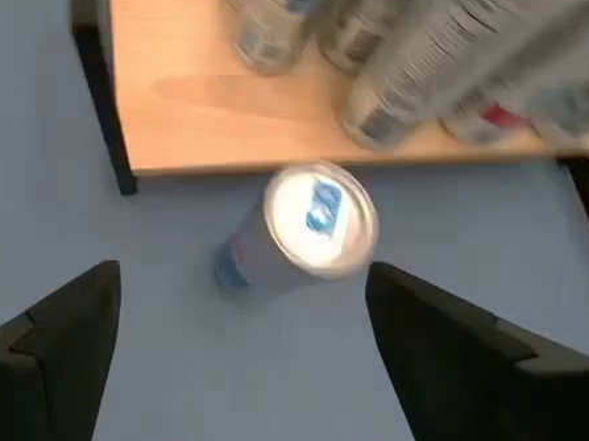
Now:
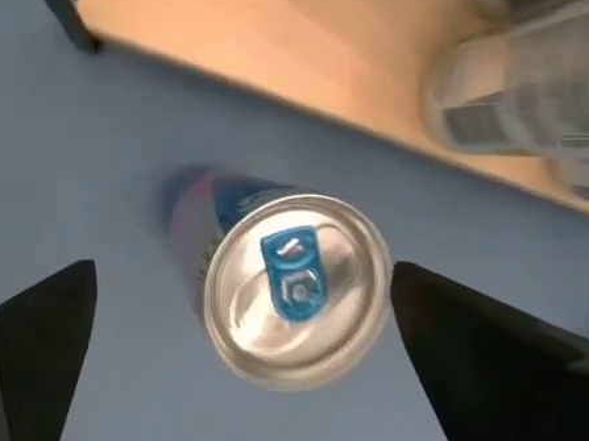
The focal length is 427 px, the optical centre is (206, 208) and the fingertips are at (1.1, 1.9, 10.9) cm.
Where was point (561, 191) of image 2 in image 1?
[464, 144]
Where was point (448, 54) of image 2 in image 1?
[343, 100]
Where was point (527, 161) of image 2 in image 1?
[428, 131]
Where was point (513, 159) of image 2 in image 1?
[420, 135]
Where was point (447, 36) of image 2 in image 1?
[337, 91]
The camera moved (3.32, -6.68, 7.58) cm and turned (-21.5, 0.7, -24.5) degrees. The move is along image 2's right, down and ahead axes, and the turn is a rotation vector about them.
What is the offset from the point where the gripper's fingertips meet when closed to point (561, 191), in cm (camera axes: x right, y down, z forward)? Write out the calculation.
Same point in image 1: (464, 144)
Lens distortion: small
With the camera's turn undone = (464, 144) rotated by (21.5, -0.7, 24.5) degrees = (516, 98)
Parallax in y = 98 - 191 = -93 px
Pixels from centre = 98 - 208 = -110 px
Depth = (focal length · move down - pixels from centre · move ahead) / parallax = (427 · (-6.68) - (-110) · 7.58) / (-93) = (-2852.36 - (-833.8)) / (-93) = -2018.56 / (-93) = 21.7 cm
Right of the camera ≈ 18.3 cm
Down from the camera ≈ -0.9 cm
From the fingertips = (right, down, depth) - fingertips = (18.3, -0.9, 21.7) - (1.1, 1.9, 10.9) = (17.2, -2.8, 10.8) cm
Between the fingers? no
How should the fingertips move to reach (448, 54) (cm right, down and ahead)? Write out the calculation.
Same point in image 1: (343, 100)
Lens distortion: small
With the camera's turn undone = (343, 100) rotated by (21.5, -0.7, 24.5) degrees = (432, -9)
Parallax in y = -9 - 54 = -63 px
Pixels from centre = -9 - 208 = -217 px
Depth = (focal length · move down - pixels from centre · move ahead) / parallax = (427 · (-6.68) - (-217) · 7.58) / (-63) = (-2852.36 - (-1644.86)) / (-63) = -1207.5 / (-63) = 19.2 cm
Right of the camera = (x - centre x) · depth / focal length = (448 - 206) · 19.2 / 427 = 10.9 cm
Down from the camera = (y - centre y) · depth / focal length = (54 - 208) · 19.2 / 427 = -6.9 cm
From the fingertips = (right, down, depth) - fingertips = (10.9, -6.9, 19.2) - (1.1, 1.9, 10.9) = (9.8, -8.8, 8.3) cm
Between the fingers? no
